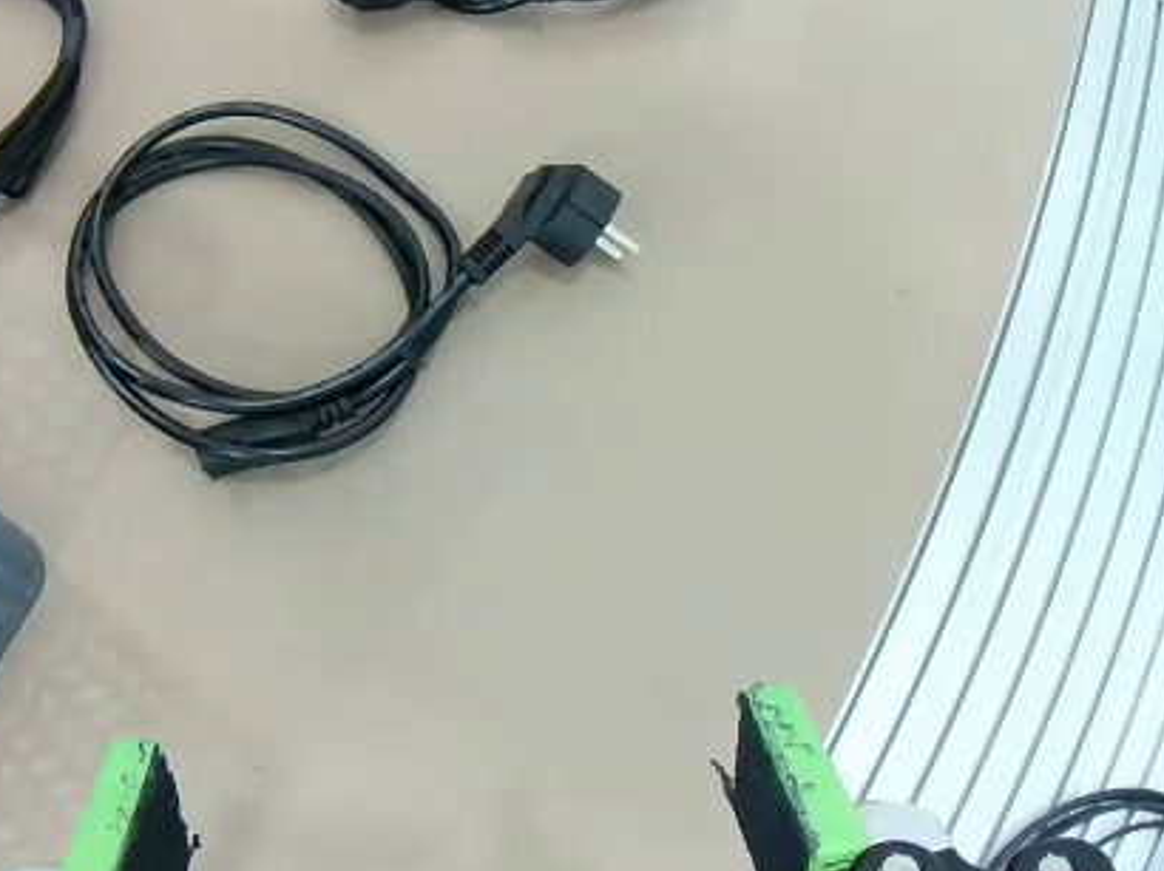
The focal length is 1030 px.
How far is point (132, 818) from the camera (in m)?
0.113
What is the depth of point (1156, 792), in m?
0.479
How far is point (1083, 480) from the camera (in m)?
0.538
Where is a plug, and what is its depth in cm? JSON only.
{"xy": [560, 205], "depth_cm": 38.8}
